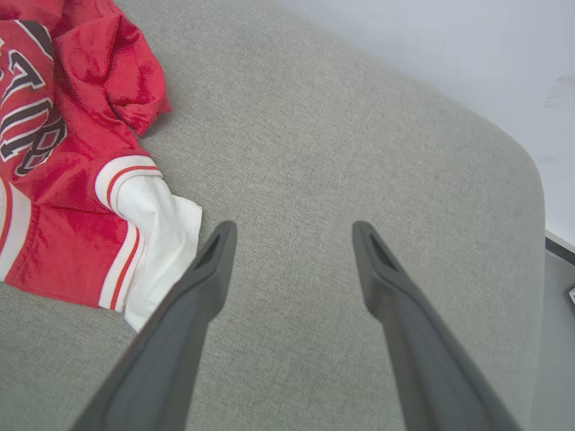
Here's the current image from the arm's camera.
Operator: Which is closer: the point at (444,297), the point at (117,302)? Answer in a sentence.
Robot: The point at (117,302) is in front.
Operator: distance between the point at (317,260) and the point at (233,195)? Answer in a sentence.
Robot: It's about 9 cm.
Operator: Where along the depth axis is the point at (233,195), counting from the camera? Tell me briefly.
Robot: Maybe 26 cm.
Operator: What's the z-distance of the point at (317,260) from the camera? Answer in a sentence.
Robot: Its depth is about 26 cm.
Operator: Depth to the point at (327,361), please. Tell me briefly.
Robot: Somewhere near 23 cm.
